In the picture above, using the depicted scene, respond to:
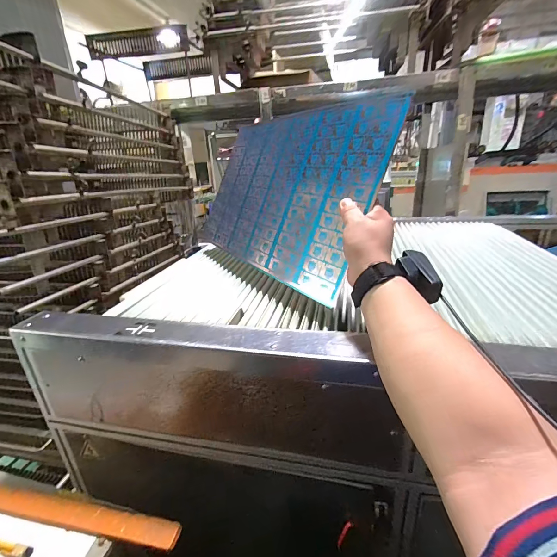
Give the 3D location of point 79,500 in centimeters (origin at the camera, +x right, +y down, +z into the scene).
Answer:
(-31.5, 35.2, 50.0)

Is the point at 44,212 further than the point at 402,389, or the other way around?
the point at 44,212

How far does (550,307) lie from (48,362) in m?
0.78

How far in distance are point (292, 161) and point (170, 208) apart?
0.63m

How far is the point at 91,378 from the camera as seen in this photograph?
490mm

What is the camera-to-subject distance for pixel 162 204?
1.03 m

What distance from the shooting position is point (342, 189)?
0.47 metres

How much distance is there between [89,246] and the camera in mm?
750

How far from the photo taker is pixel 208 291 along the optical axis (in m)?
0.61

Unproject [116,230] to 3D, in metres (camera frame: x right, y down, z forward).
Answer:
(-0.431, -0.127, 0.839)

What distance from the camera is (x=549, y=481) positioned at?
0.20 meters

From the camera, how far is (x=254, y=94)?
1232 millimetres

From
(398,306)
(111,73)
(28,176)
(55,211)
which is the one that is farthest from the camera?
(111,73)

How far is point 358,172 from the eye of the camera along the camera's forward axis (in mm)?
453

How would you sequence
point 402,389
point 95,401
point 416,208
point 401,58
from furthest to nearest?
point 416,208, point 401,58, point 95,401, point 402,389

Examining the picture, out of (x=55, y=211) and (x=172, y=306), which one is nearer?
(x=172, y=306)

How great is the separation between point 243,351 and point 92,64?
145.7 centimetres

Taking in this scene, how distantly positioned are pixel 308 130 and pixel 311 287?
29.5cm

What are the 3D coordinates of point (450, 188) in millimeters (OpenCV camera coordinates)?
(641, -335, 1174)

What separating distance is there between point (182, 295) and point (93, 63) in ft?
4.10

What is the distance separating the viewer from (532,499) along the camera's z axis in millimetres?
197

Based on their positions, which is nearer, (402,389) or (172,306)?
(402,389)

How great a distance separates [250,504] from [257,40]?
1.68 meters
